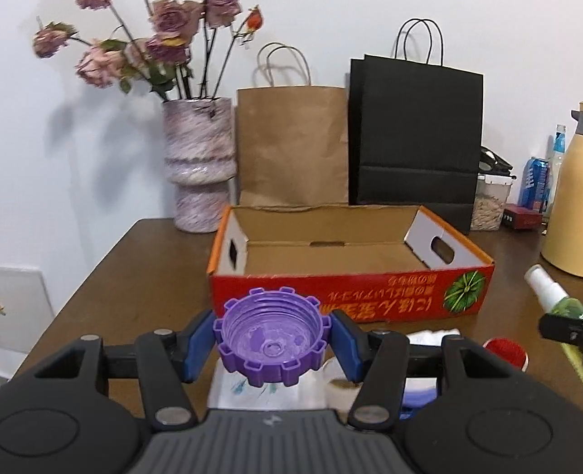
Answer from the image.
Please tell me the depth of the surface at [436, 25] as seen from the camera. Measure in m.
0.564 m
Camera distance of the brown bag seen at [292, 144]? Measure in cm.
59.7 cm
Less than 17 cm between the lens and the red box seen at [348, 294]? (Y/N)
N
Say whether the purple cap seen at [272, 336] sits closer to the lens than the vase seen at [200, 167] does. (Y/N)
Y
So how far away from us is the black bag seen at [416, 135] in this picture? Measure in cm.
56.1 cm
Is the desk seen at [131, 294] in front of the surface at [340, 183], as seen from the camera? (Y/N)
Y
